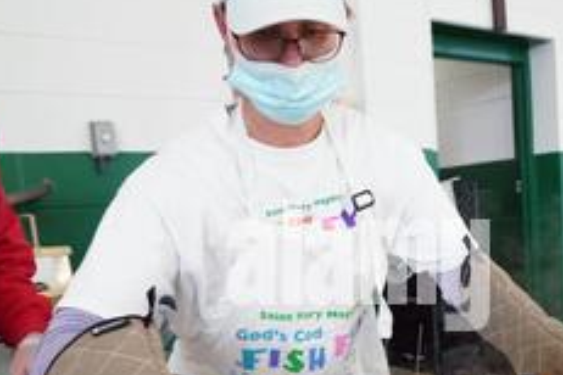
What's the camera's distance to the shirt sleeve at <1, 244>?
Somewhere near 120.4 centimetres.
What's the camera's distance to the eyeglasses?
Somewhere near 105.1 centimetres.
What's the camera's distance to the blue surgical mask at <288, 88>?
Somewhere near 105.4 centimetres.
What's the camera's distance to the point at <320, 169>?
Somewhere near 113.3 centimetres.
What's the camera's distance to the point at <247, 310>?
Somewhere near 108.4 centimetres.
